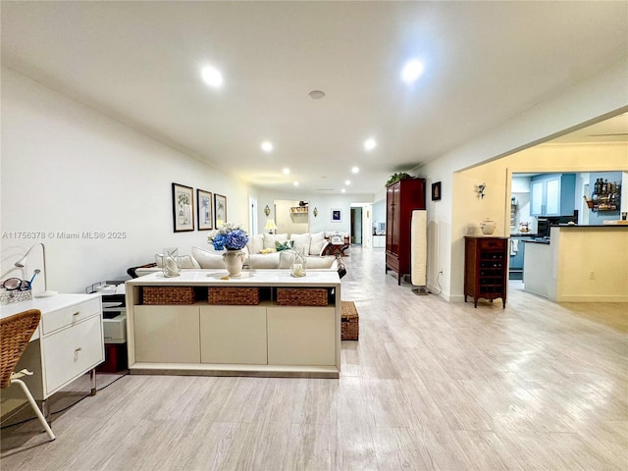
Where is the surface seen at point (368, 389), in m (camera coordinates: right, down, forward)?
(0.43, 1.21, 2.08)

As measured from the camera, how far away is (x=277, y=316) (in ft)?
7.55

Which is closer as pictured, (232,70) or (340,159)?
(232,70)

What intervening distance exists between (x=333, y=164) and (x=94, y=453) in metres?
5.08

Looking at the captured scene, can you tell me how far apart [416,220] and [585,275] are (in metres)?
2.73

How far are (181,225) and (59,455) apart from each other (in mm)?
3278

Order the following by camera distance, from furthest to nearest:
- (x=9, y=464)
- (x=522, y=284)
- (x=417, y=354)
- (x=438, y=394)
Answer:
(x=522, y=284)
(x=417, y=354)
(x=438, y=394)
(x=9, y=464)

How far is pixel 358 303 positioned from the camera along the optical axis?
4242 millimetres

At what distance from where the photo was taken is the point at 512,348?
273 centimetres

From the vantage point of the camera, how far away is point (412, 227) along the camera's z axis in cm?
502

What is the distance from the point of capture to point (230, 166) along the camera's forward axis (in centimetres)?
580

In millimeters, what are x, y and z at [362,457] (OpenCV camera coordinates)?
(272, 1247, 1480)

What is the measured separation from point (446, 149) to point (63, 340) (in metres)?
5.03

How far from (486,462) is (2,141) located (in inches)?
150

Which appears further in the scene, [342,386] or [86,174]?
[86,174]

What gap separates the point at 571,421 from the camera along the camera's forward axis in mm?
1743

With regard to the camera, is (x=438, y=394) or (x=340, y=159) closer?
(x=438, y=394)

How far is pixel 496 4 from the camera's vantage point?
1.37 m

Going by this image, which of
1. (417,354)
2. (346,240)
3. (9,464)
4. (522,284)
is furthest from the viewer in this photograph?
(346,240)

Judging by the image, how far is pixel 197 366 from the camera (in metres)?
2.32

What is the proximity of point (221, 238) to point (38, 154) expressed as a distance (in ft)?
5.33

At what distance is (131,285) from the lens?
235 centimetres

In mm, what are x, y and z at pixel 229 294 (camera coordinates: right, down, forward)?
(-746, 522, 2318)
